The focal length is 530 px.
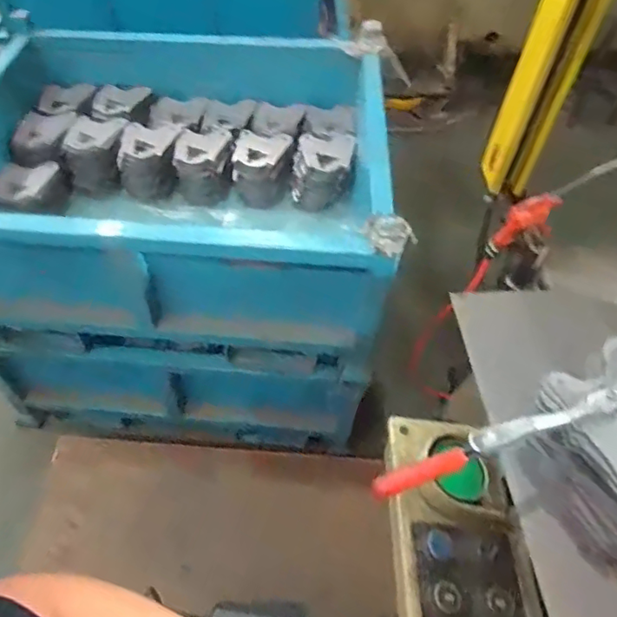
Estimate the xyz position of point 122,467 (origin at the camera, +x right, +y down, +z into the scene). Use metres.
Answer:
(-0.468, 0.389, 1.370)

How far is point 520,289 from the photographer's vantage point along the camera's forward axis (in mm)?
835

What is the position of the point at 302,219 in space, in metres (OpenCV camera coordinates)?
(-0.017, -0.226, 1.306)

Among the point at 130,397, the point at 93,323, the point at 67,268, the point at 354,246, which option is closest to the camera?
the point at 354,246

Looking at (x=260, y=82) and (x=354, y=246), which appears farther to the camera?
(x=260, y=82)

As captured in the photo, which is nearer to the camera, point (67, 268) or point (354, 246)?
point (354, 246)

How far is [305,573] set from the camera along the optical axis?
1.358 meters

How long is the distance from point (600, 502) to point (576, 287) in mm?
354

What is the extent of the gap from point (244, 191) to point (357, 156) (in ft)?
0.967

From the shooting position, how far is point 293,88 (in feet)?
4.446

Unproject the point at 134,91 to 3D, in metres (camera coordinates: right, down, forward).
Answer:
(-0.462, -0.574, 1.293)

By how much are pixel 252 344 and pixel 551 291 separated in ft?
2.143

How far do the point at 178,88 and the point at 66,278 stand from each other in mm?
591

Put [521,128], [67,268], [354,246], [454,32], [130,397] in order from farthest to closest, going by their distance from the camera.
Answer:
[454,32], [130,397], [67,268], [354,246], [521,128]

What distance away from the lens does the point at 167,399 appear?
4.565 ft

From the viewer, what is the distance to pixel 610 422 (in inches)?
22.12

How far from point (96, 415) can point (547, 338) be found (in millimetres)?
1129

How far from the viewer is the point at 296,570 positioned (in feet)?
4.476

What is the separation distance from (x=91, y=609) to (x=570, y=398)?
1.506 ft

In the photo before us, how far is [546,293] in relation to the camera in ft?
2.702

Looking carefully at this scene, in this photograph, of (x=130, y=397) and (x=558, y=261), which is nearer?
(x=558, y=261)

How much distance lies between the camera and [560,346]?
0.747 m

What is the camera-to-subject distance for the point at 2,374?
4.378ft
